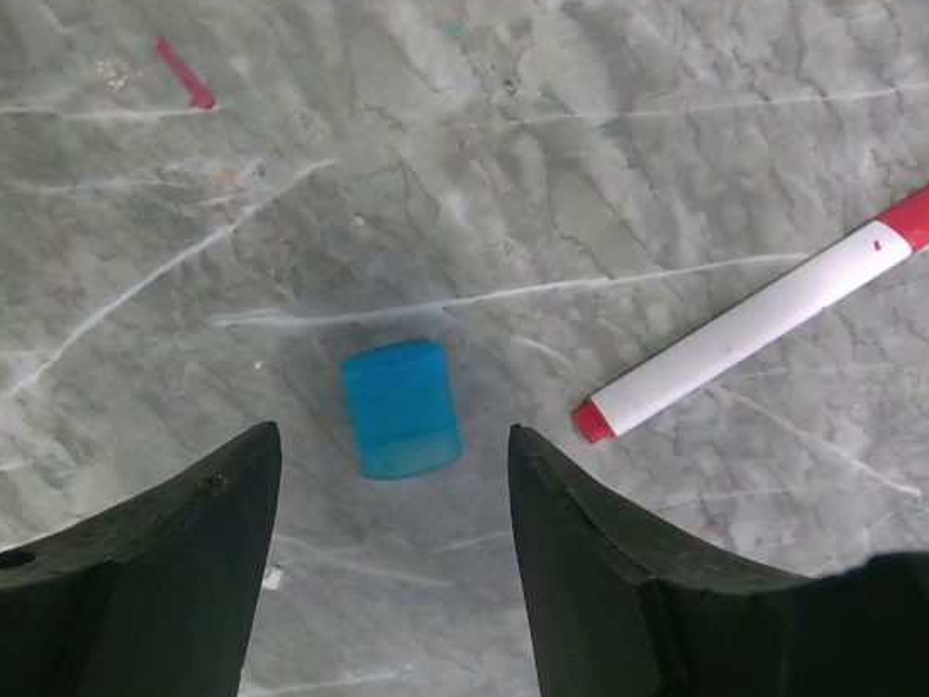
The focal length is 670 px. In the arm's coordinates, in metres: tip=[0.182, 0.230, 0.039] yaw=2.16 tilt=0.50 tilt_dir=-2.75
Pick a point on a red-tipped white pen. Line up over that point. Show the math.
Red-tipped white pen: pixel (912, 224)
Where the gripper would land: (385, 402)
Gap right in the picture ≈ 0.133 m
Gap up in the picture ≈ 0.042 m
Picture right, in the arm's axes = (cos(yaw), sin(yaw)) = (cos(2.16), sin(2.16)) = (-0.556, 0.831)
Picture up, in the arm's axes = (-sin(yaw), cos(yaw)) = (-0.831, -0.556)
Move = gap right * picture right + gap up * picture up = 0.133 * (-0.556, 0.831) + 0.042 * (-0.831, -0.556) = (-0.109, 0.087) m
New position = tip + move = (0.182, 0.230) + (-0.109, 0.087) = (0.073, 0.317) m
Length of the move = sqrt((-0.109)^2 + 0.087^2) = 0.139 m
Lined up already (within 0.02 m)? 0.139 >= 0.02, so no
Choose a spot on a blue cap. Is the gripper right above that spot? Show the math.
Blue cap: pixel (399, 382)
Where the gripper would land: (385, 402)
Gap right in the picture ≈ 0.003 m
Gap up in the picture ≈ 0.005 m
Picture right, in the arm's axes = (cos(yaw), sin(yaw)) = (cos(2.16), sin(2.16)) = (-0.556, 0.831)
Picture up, in the arm's axes = (-sin(yaw), cos(yaw)) = (-0.831, -0.556)
Move = gap right * picture right + gap up * picture up = 0.003 * (-0.556, 0.831) + 0.005 * (-0.831, -0.556) = (-0.006, 0.000) m
New position = tip + move = (0.182, 0.230) + (-0.006, 0.000) = (0.176, 0.230) m
Length of the move = sqrt((-0.006)^2 + 0.000^2) = 0.006 m
Lined up (within 0.02 m)? 0.006 < 0.02, so yes
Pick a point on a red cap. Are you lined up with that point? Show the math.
Red cap: pixel (589, 416)
Where the gripper would land: (385, 402)
Gap right in the picture ≈ 0.055 m
Gap up in the picture ≈ -0.009 m
Picture right, in the arm's axes = (cos(yaw), sin(yaw)) = (cos(2.16), sin(2.16)) = (-0.556, 0.831)
Picture up, in the arm's axes = (-sin(yaw), cos(yaw)) = (-0.831, -0.556)
Move = gap right * picture right + gap up * picture up = 0.055 * (-0.556, 0.831) + (-0.009) * (-0.831, -0.556) = (-0.023, 0.051) m
New position = tip + move = (0.182, 0.230) + (-0.023, 0.051) = (0.159, 0.281) m
Length of the move = sqrt((-0.023)^2 + 0.051^2) = 0.056 m
Lined up (within 0.02 m)? 0.056 >= 0.02, so no
